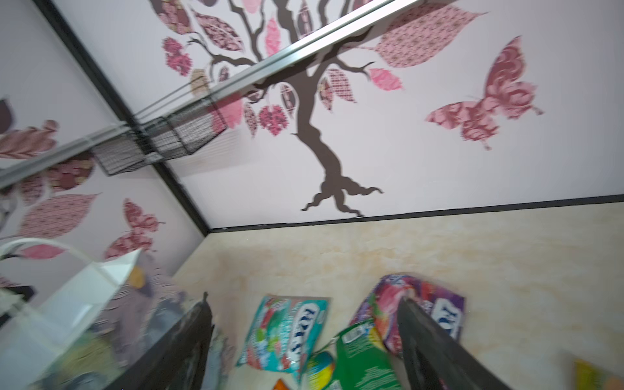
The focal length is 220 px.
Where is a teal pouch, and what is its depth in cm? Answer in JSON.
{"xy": [287, 334], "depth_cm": 37.3}
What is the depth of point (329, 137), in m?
0.562
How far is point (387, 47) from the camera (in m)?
0.426
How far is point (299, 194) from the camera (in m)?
0.679
